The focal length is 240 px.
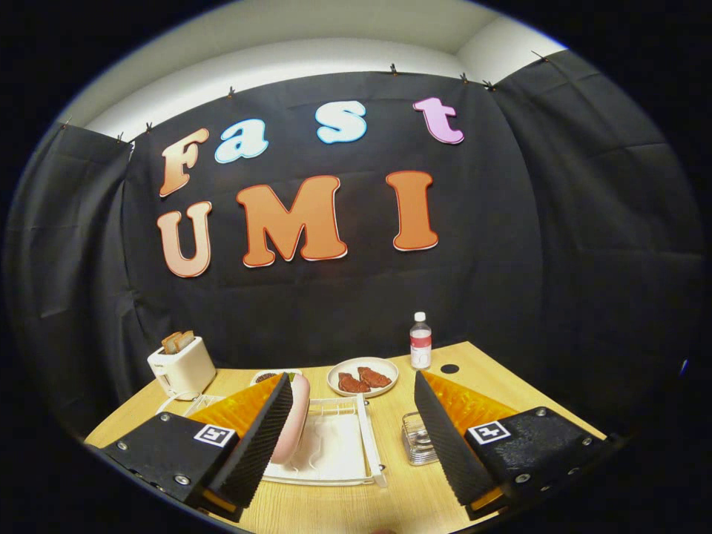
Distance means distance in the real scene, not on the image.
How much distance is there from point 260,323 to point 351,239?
450mm

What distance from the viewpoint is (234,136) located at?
0.71 m

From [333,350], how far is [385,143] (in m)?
0.83

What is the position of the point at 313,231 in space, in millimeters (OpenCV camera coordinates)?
(-133, -130, 747)

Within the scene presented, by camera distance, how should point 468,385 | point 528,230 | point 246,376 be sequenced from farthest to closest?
point 528,230 → point 246,376 → point 468,385

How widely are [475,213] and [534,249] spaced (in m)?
0.27

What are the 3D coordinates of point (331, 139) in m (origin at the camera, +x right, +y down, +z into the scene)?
(-0.080, -0.506, 0.726)

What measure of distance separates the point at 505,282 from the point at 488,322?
0.18 meters

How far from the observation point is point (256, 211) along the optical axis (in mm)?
734

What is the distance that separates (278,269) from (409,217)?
1.520ft

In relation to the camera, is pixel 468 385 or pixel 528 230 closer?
pixel 468 385

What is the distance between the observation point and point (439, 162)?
2.439 ft

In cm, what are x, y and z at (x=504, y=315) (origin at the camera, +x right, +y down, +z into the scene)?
(54.3, 19.6, 75.1)

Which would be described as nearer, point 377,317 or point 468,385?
point 468,385

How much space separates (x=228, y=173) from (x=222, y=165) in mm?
55

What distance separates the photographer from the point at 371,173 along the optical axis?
74.0 centimetres

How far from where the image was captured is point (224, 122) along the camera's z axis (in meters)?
0.70

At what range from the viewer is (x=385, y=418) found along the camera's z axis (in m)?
0.42

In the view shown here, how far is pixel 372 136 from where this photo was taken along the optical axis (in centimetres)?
72.8

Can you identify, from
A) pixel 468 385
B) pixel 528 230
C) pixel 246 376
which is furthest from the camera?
pixel 528 230

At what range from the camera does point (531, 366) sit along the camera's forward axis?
28.65 inches

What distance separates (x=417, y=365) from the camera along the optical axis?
602mm
